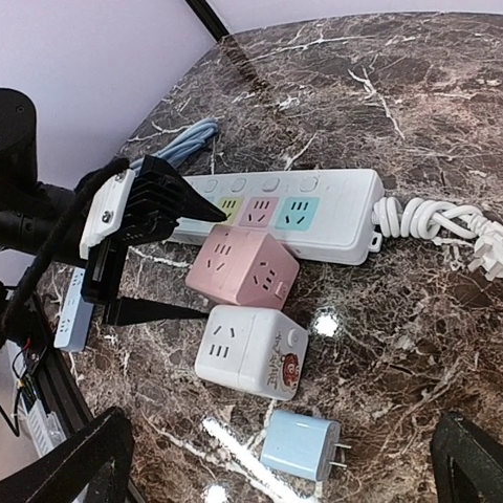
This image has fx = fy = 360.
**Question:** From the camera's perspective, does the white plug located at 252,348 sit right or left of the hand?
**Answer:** left

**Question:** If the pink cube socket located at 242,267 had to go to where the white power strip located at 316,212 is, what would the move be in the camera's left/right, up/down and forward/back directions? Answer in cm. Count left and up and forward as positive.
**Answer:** -5.7, 4.4, 3.1

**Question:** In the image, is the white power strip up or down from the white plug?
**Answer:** up

